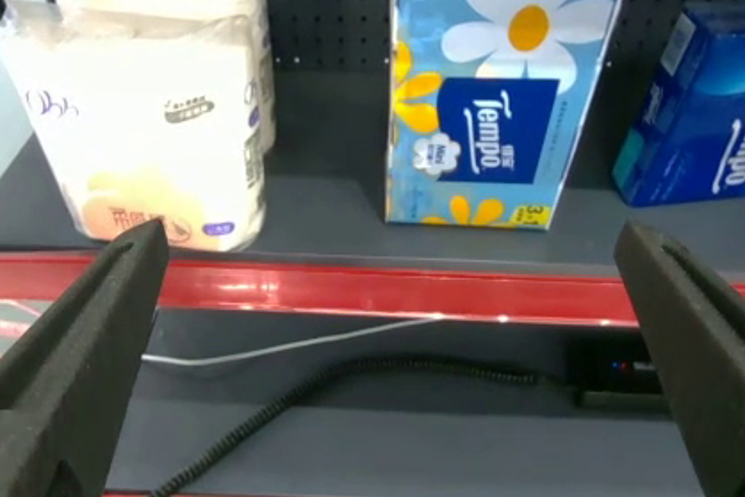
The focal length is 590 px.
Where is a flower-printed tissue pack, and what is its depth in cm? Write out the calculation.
Pixel: (507, 2)
Endpoints: (393, 80), (595, 85)
Size in pixels = sqrt((595 - 393)**2 + (85 - 80)**2) = 202 px
Physical size ~ 13.1 cm
Distance from the camera = focal length * physical size / size in pixels = 590 * 13.1 / 202 = 38.3 cm
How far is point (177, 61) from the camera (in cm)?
37.2
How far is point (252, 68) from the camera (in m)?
0.393
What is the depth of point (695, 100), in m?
0.421
